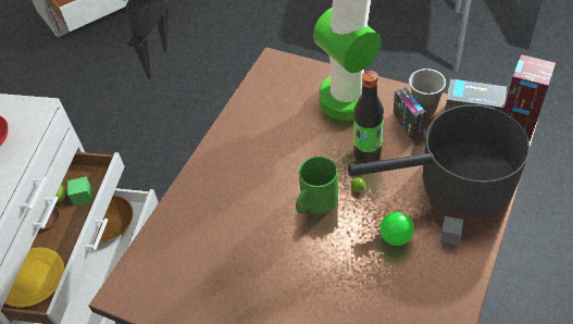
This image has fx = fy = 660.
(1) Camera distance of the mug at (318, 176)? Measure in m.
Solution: 1.38 meters from the camera.
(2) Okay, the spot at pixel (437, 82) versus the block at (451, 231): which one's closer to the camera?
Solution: the block at (451, 231)
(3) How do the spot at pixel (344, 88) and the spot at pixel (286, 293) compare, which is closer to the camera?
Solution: Should be the spot at pixel (286, 293).
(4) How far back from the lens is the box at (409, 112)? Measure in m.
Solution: I'd say 1.42 meters.
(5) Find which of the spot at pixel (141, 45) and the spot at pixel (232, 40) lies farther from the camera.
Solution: the spot at pixel (232, 40)
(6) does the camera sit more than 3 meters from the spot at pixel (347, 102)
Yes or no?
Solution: no
